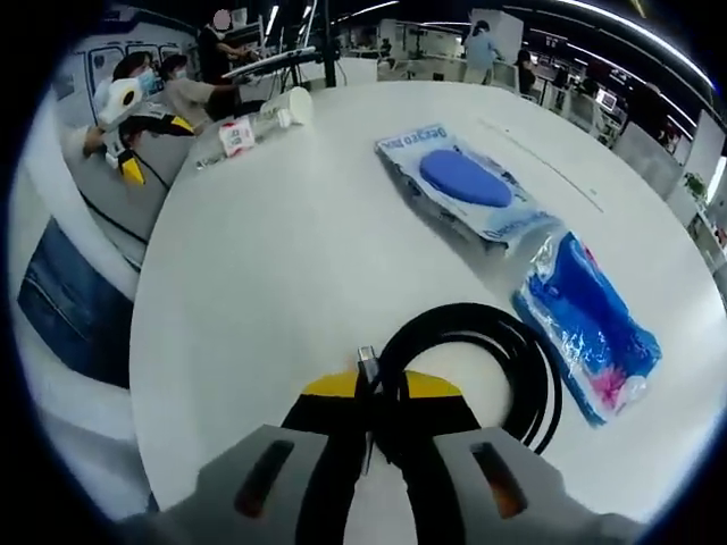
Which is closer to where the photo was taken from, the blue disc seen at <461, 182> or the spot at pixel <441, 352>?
the spot at pixel <441, 352>
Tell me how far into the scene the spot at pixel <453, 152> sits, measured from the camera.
25.1 centimetres
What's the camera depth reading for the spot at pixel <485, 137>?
32.2 centimetres
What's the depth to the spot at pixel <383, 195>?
21.9 centimetres
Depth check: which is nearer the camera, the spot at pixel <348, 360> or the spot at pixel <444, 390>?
the spot at pixel <444, 390>
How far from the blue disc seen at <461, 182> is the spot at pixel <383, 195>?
7.5 centimetres
